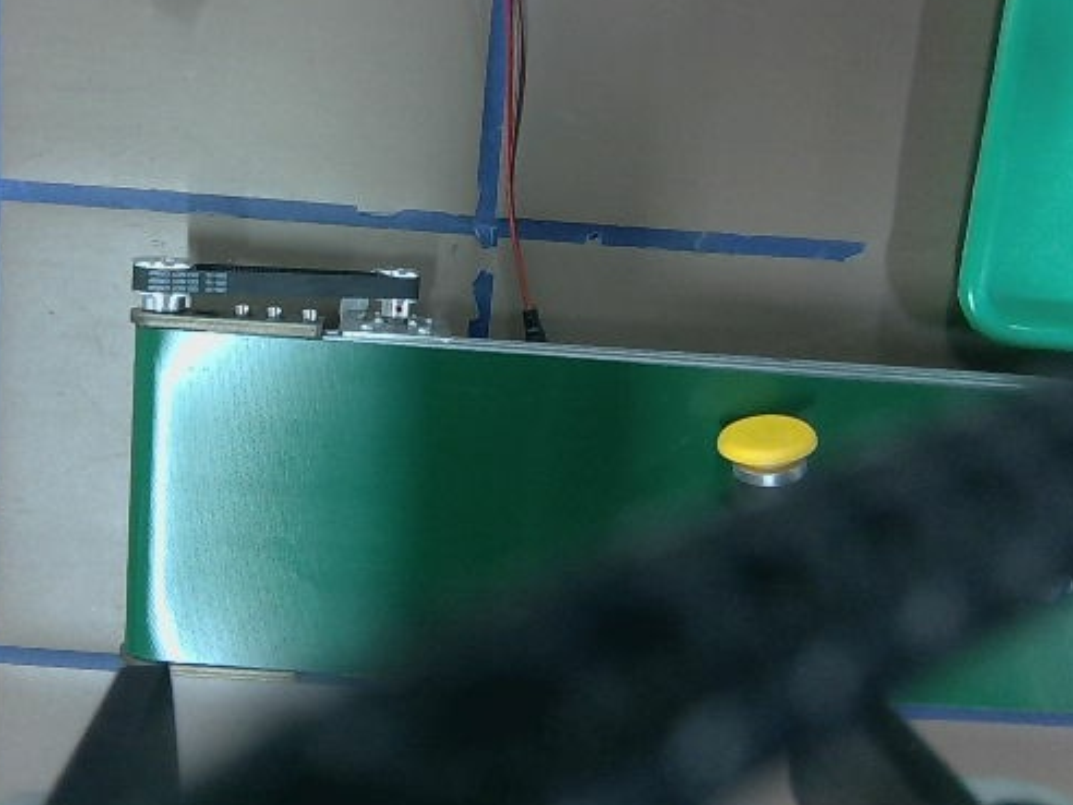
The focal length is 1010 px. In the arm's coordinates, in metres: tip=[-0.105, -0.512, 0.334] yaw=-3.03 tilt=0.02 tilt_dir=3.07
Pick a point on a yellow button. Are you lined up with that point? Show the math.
Yellow button: at (760, 443)
Going straight down, the gripper lands at: (413, 379)
Error right in the picture ≈ 0.143 m
Error up in the picture ≈ -0.028 m
Picture right, in the arm's axes = (cos(yaw), sin(yaw)) = (cos(-3.03), sin(-3.03)) = (-0.994, -0.111)
Picture up, in the arm's axes = (-sin(yaw), cos(yaw)) = (0.111, -0.994)
Move = error right * picture right + error up * picture up = 0.143 * (-0.994, -0.111) + (-0.028) * (0.111, -0.994) = (-0.145, 0.012) m
Target = tip + move = (-0.105, -0.512) + (-0.145, 0.012) = (-0.250, -0.500) m
Length of the move = sqrt((-0.145)^2 + 0.012^2) = 0.145 m
Lined up (within 0.02 m)? 0.145 >= 0.02, so no
